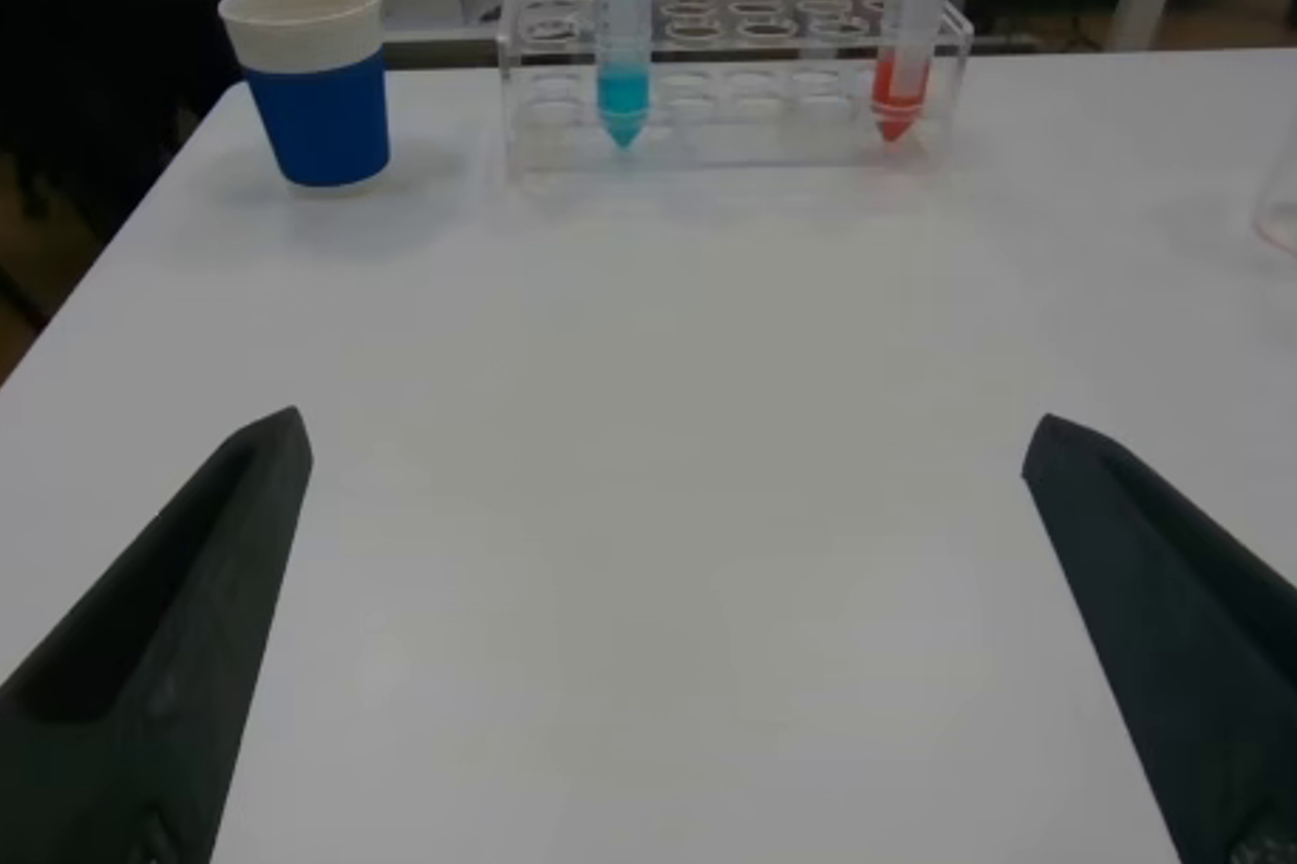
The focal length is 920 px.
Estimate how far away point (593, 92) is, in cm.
50.1
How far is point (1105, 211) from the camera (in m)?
0.46
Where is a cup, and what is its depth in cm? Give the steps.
Pixel: (301, 24)
Edges: (251, 85), (384, 78)
Size in pixels = sqrt((384 - 251)^2 + (85 - 78)^2) = 133 px
Actual size ≈ 6.4 cm
Distance = focal length * actual size / size in pixels = 920 * 6.4 / 133 = 44.3 cm
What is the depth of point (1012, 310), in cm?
39.5
